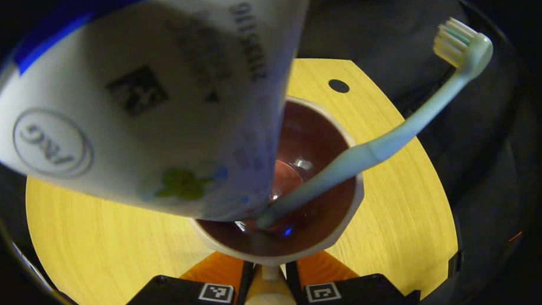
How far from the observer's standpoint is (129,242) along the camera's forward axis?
6.95 inches

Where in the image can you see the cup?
[309, 233]

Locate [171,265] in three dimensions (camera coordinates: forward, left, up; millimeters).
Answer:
(172, 127, -162)

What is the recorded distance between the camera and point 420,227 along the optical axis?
0.22 metres

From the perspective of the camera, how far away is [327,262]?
8.5 centimetres

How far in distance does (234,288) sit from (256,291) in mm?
11

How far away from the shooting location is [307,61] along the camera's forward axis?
404mm

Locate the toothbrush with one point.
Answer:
(367, 150)

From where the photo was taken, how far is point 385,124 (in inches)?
12.61

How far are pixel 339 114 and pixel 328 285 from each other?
31.2 cm

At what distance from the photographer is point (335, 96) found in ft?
1.13

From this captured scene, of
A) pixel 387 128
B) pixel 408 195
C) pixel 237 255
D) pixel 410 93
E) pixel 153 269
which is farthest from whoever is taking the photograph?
pixel 410 93

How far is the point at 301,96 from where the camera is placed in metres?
0.33

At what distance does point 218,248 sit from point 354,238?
210 millimetres

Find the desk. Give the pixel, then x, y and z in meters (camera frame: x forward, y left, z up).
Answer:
[402,215], at (0.230, -0.212, -0.111)

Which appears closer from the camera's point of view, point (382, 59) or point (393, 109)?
point (393, 109)

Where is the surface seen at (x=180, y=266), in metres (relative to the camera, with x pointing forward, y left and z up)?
(0.174, 0.114, -0.161)

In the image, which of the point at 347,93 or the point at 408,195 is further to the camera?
the point at 347,93

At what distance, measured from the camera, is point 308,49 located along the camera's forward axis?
38.8cm

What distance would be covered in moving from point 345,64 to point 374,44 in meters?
0.15
